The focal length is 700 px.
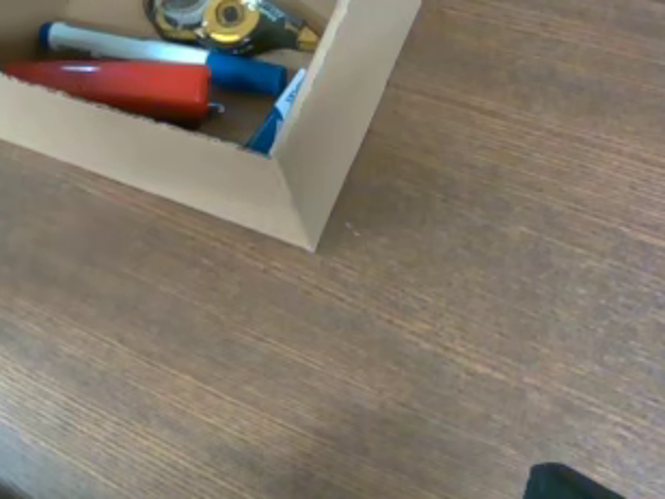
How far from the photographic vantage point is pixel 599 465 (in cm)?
28.4

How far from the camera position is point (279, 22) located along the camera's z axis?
0.339 metres

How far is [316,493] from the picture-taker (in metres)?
0.288

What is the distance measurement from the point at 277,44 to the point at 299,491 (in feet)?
0.680

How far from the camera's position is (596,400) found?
29.0 cm

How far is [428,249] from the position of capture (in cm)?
31.3

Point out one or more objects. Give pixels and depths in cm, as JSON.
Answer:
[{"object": "blue pen", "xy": [150, 48], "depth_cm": 33.6}, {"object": "red marker", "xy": [119, 83], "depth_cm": 31.3}]

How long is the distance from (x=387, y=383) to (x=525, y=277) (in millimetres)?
71

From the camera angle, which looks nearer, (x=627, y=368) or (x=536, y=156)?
(x=627, y=368)

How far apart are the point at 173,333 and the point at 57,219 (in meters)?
0.088

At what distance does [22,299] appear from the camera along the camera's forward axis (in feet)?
1.066

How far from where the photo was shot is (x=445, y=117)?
33.0 cm

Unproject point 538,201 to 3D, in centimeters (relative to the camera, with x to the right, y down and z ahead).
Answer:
(8.3, -2.0, 31.5)

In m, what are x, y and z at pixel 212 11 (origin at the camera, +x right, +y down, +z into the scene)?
(-0.060, -0.119, 0.343)

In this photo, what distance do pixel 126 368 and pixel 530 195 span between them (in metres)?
0.191

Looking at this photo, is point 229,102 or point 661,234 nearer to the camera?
point 661,234

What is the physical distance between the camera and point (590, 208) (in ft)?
1.024

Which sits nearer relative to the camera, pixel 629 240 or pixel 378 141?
pixel 629 240
